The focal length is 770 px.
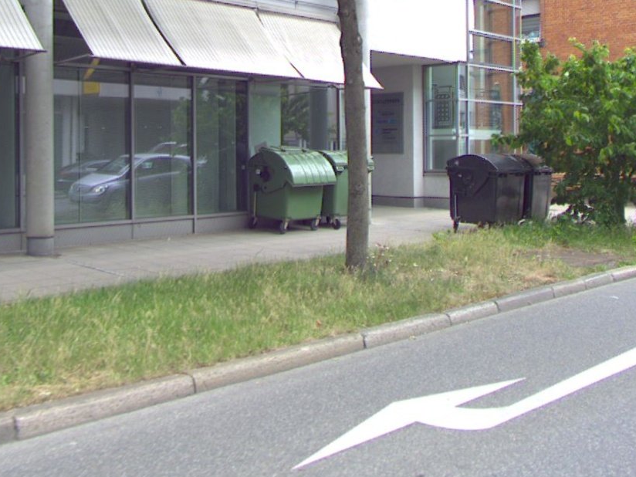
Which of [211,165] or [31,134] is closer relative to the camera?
[31,134]

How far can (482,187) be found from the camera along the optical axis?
1456 centimetres

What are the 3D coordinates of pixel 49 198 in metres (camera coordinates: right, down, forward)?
(-3.72, -0.50, 10.25)

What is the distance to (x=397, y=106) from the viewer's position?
20.5 m

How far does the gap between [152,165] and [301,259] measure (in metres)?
4.57

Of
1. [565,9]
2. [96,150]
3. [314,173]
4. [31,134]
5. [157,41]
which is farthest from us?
[565,9]

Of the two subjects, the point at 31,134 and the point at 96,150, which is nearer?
the point at 31,134

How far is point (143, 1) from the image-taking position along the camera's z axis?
1205 centimetres

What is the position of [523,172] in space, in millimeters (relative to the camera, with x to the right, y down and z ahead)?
(3682, -1209, 14917)

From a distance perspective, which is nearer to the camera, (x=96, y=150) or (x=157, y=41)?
(x=157, y=41)

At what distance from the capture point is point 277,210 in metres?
13.9

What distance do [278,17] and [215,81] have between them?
1.81 metres

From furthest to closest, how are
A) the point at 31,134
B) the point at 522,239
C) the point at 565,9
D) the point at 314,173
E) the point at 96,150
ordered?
1. the point at 565,9
2. the point at 314,173
3. the point at 522,239
4. the point at 96,150
5. the point at 31,134

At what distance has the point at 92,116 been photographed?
39.4ft

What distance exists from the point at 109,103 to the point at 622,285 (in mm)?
7742

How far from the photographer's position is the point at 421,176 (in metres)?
20.5

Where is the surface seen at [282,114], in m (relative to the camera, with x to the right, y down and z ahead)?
(-0.87, -2.82, 18.22)

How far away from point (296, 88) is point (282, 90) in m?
0.54

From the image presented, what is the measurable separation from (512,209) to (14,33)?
9.51 meters

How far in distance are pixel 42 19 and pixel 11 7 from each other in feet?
1.77

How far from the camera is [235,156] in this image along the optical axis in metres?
14.5

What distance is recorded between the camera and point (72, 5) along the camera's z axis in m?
10.4

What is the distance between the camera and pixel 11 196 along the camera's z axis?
10.9m
